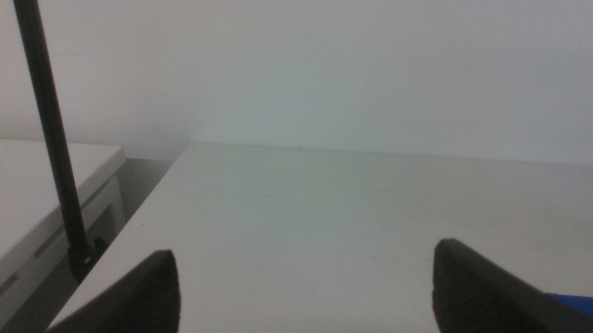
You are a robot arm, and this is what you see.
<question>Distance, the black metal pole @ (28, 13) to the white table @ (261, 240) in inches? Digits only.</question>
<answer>12.1</answer>
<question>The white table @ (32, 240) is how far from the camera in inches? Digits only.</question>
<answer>17.5</answer>
